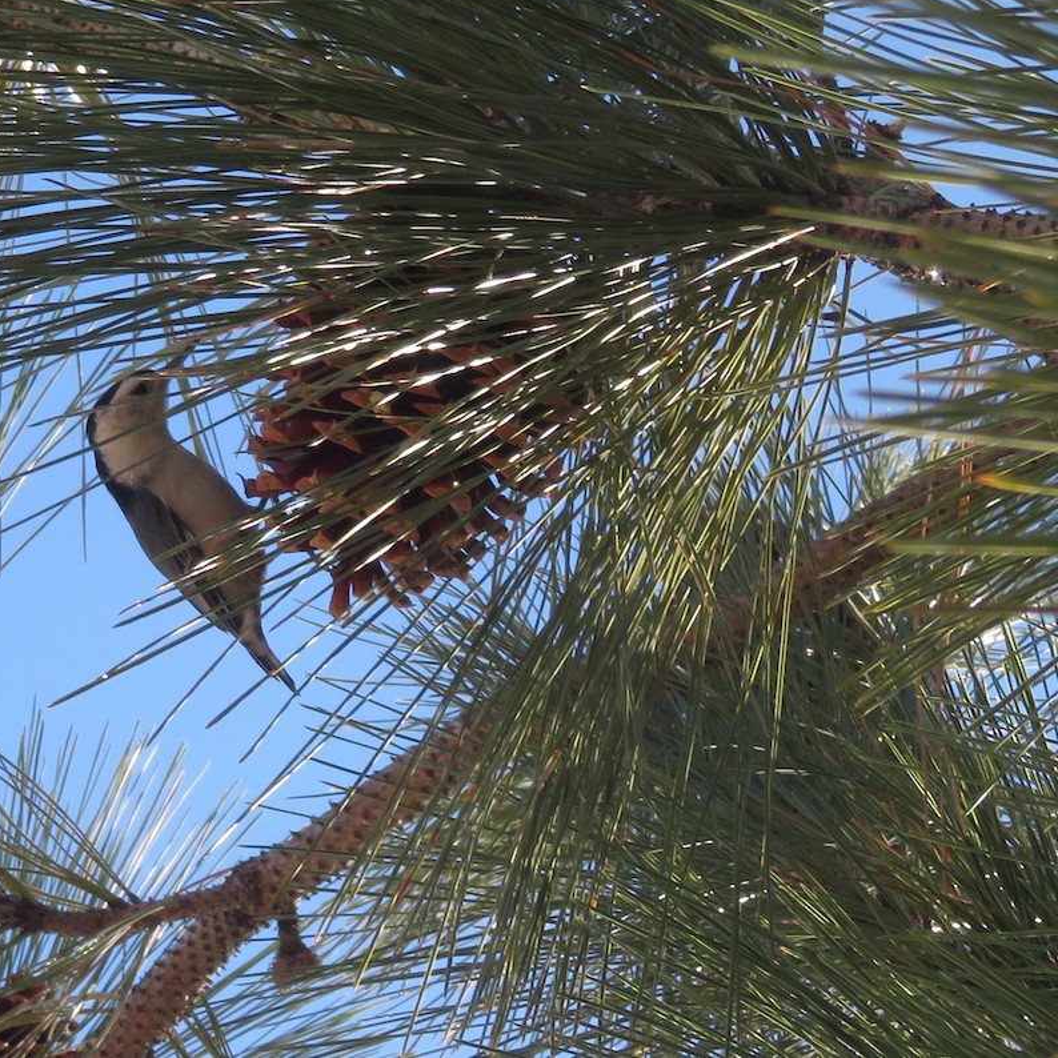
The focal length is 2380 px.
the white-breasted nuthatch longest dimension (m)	0.135
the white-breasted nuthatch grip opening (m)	0.040
